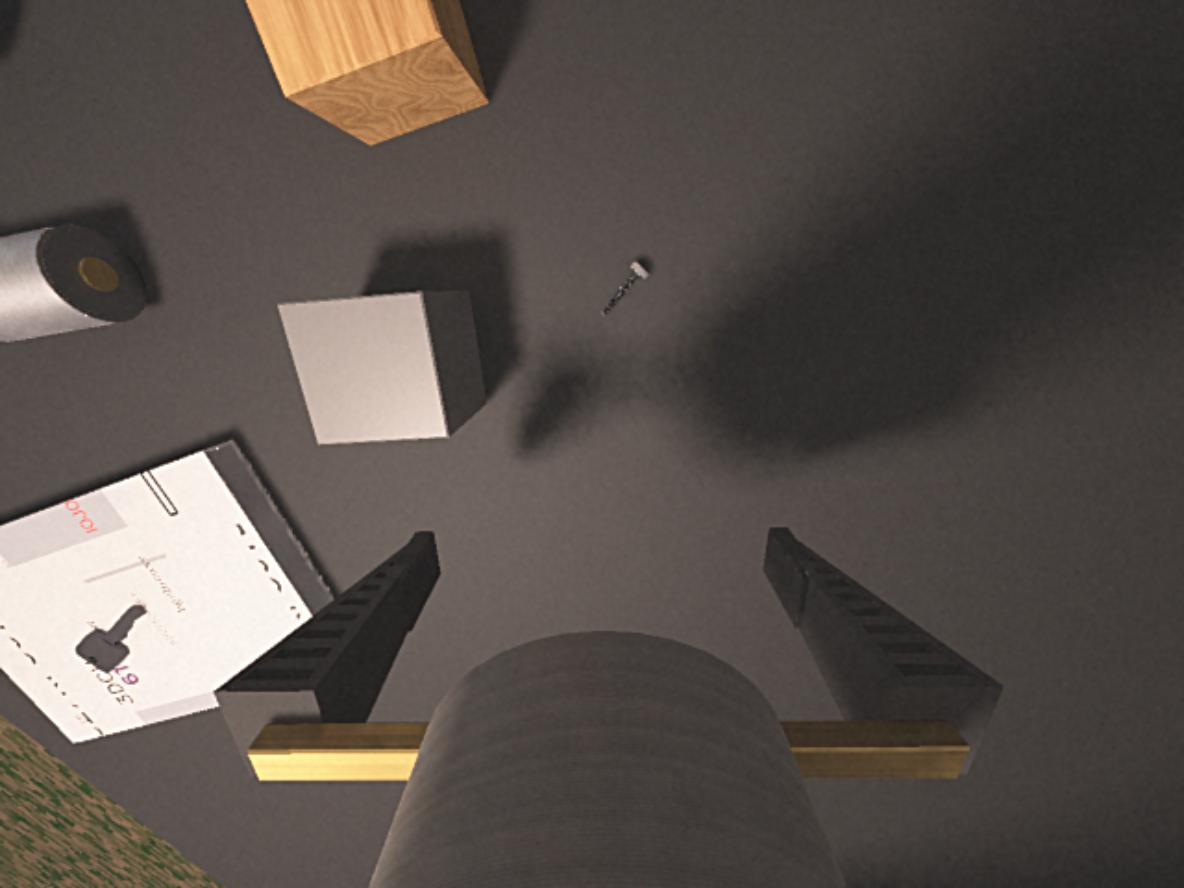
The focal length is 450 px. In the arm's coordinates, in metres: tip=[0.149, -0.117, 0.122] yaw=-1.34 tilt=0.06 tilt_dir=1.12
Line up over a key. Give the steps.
Key: pixel (110, 642)
Where the gripper would land: (605, 482)
Error right in the picture ≈ -0.239 m
Error up in the picture ≈ -0.075 m
Picture right, in the arm's axes = (cos(yaw), sin(yaw)) = (cos(-1.34), sin(-1.34)) = (0.229, -0.973)
Picture up, in the arm's axes = (-sin(yaw), cos(yaw)) = (0.973, 0.229)
Move = error right · picture right + error up · picture up = -0.239 · (0.229, -0.973) + (-0.075) · (0.973, 0.229) = (-0.128, 0.215) m
New position = tip + move = (0.149, -0.117) + (-0.128, 0.215) = (0.021, 0.098) m
Distance to move = √((-0.128)² + 0.215²) = 0.250 m
Already lined up (within 0.02 m)? 0.250 ≥ 0.02, so no
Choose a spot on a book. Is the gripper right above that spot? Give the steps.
Book: pixel (161, 561)
Where the gripper would land: (605, 482)
Error right in the picture ≈ -0.200 m
Error up in the picture ≈ -0.032 m
Picture right, in the arm's axes = (cos(yaw), sin(yaw)) = (cos(-1.34), sin(-1.34)) = (0.229, -0.973)
Picture up, in the arm's axes = (-sin(yaw), cos(yaw)) = (0.973, 0.229)
Move = error right · picture right + error up · picture up = -0.200 · (0.229, -0.973) + (-0.032) · (0.973, 0.229) = (-0.077, 0.187) m
New position = tip + move = (0.149, -0.117) + (-0.077, 0.187) = (0.072, 0.070) m
Distance to move = √((-0.077)² + 0.187²) = 0.202 m
Lined up (within 0.02 m)? 0.202 ≥ 0.02, so no
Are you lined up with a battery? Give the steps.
Battery: pixel (65, 282)
Where the gripper would land: (605, 482)
Error right in the picture ≈ -0.179 m
Error up in the picture ≈ 0.085 m
Picture right, in the arm's axes = (cos(yaw), sin(yaw)) = (cos(-1.34), sin(-1.34)) = (0.229, -0.973)
Picture up, in the arm's axes = (-sin(yaw), cos(yaw)) = (0.973, 0.229)
Move = error right · picture right + error up · picture up = -0.179 · (0.229, -0.973) + 0.085 · (0.973, 0.229) = (0.042, 0.194) m
New position = tip + move = (0.149, -0.117) + (0.042, 0.194) = (0.191, 0.077) m
Distance to move = √(0.042² + 0.194²) = 0.198 m
Lined up (within 0.02 m)? 0.198 ≥ 0.02, so no
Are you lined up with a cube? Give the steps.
Cube: pixel (387, 365)
Where the gripper would land: (605, 482)
Error right in the picture ≈ -0.064 m
Error up in the picture ≈ 0.059 m
Picture right, in the arm's axes = (cos(yaw), sin(yaw)) = (cos(-1.34), sin(-1.34)) = (0.229, -0.973)
Picture up, in the arm's axes = (-sin(yaw), cos(yaw)) = (0.973, 0.229)
Move = error right · picture right + error up · picture up = -0.064 · (0.229, -0.973) + 0.059 · (0.973, 0.229) = (0.043, 0.076) m
New position = tip + move = (0.149, -0.117) + (0.043, 0.076) = (0.192, -0.041) m
Distance to move = √(0.043² + 0.076²) = 0.087 m
Lined up (within 0.02 m)? 0.087 ≥ 0.02, so no
